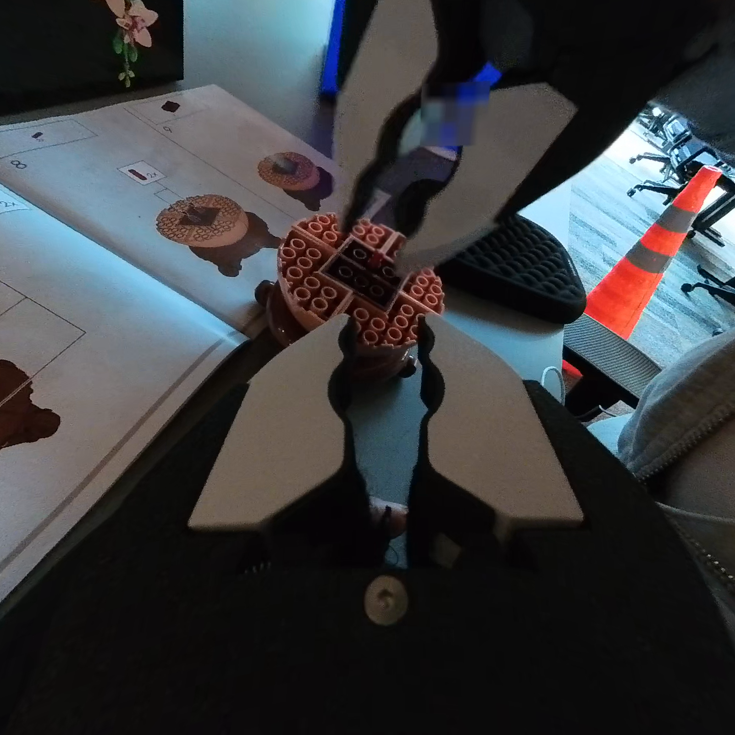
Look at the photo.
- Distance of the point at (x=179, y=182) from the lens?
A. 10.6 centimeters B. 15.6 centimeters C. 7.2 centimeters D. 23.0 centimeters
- D
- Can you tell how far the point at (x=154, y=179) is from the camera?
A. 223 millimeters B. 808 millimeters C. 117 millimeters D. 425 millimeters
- A
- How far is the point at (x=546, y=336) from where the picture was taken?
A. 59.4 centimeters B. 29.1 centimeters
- B
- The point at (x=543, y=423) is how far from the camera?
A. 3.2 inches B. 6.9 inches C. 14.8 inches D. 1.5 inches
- A
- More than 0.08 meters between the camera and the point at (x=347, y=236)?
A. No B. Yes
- B
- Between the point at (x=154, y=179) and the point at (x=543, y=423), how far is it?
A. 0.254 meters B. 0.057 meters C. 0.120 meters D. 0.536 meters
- A
